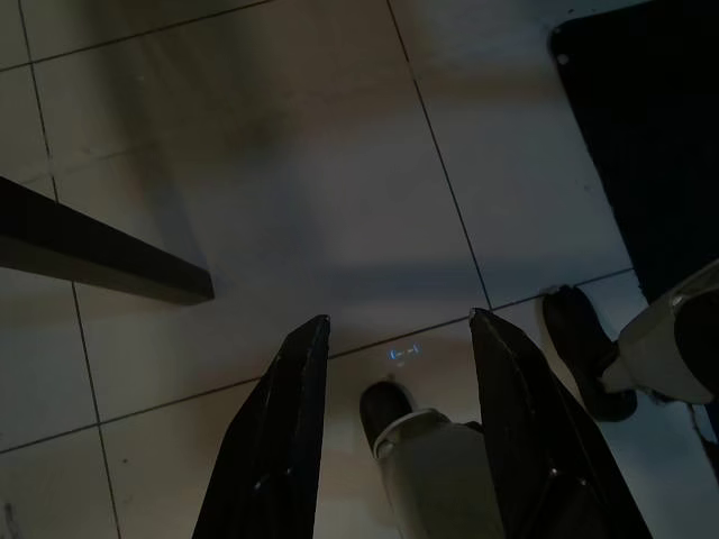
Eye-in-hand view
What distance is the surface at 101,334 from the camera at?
62.3 cm
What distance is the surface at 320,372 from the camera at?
9.6 cm
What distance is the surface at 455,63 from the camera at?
68.9 cm
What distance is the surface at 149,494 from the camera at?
59.8 cm
